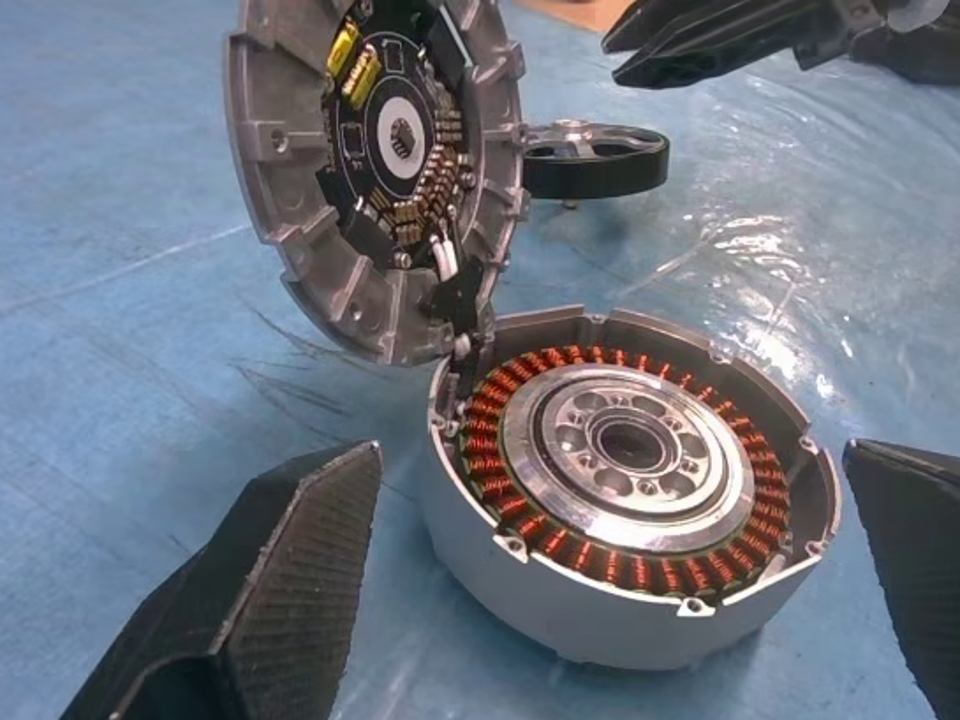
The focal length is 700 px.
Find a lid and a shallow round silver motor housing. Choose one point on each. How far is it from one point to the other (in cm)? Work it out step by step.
Lid: at (372, 113), depth ≈ 12.7 cm
Shallow round silver motor housing: at (631, 493), depth ≈ 14.0 cm
Difference across the image ≈ 8.6 cm
Depth difference = 14.0 - 12.7 = 1.3 cm
Total distance = √(difference across the image² + depth difference²) = √(8.6² + 1.3²) = 8.7 cm
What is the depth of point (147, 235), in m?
0.220
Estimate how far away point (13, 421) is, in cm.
15.7
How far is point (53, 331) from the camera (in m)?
0.180
